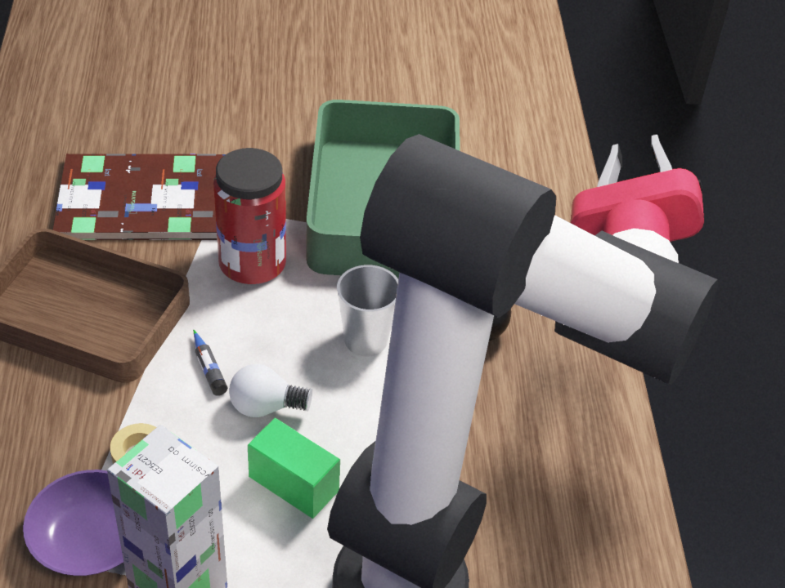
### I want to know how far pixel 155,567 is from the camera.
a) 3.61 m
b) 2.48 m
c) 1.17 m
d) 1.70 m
c) 1.17 m

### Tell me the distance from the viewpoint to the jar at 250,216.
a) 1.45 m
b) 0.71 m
a) 1.45 m

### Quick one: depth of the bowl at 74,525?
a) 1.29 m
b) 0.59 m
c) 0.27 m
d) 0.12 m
a) 1.29 m

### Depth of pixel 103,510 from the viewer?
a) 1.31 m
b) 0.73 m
a) 1.31 m

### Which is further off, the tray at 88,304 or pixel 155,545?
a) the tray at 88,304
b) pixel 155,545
a) the tray at 88,304

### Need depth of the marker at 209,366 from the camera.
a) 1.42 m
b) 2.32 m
a) 1.42 m

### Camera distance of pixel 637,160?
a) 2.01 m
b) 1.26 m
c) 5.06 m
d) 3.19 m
d) 3.19 m

